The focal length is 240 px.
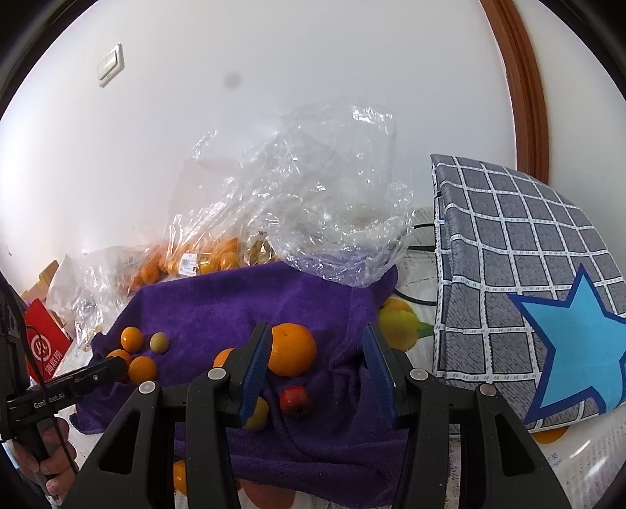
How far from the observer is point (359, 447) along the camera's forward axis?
3.77 inches

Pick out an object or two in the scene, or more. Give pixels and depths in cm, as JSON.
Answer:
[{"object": "small red fruit", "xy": [295, 400], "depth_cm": 14.3}]

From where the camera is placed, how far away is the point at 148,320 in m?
0.282

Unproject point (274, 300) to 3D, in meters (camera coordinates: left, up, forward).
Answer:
(0.047, -0.037, 0.262)

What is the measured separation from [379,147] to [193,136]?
356mm

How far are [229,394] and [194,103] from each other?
46.5 cm

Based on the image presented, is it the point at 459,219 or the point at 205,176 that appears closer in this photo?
the point at 459,219

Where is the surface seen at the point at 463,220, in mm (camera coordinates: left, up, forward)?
(-147, 47, 207)

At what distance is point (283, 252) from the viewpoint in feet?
0.920

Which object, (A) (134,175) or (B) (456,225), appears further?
(A) (134,175)

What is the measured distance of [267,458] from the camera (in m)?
0.121

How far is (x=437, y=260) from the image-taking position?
214 millimetres

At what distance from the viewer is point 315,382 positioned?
0.549 feet

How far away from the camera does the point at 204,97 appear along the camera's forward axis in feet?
1.034

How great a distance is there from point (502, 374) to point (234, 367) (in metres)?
0.161

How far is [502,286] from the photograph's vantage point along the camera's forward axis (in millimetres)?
168

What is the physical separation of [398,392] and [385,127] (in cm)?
19.6

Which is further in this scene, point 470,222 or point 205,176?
point 205,176
